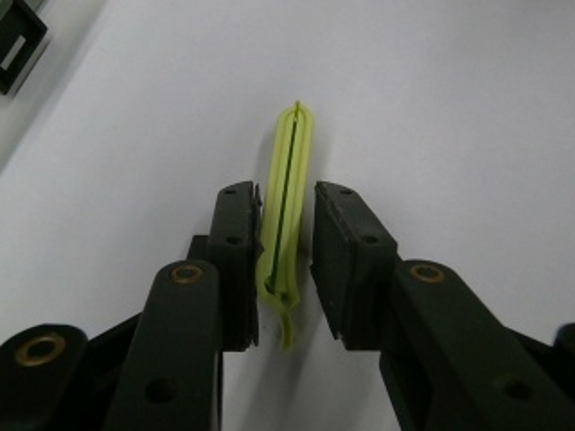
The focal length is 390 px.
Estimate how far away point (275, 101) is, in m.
0.125
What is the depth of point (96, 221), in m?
0.117
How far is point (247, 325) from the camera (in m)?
0.079
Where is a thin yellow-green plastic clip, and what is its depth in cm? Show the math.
Location: (283, 202)
Opposite edges: (275, 309), (291, 106)
Span in the image = √((291 - 275)² + (309 - 106)²) = 204 px
True span ≈ 5.2 cm
Depth = focal length · true span / span in the image = 390 · 5.2 / 204 = 9.9 cm
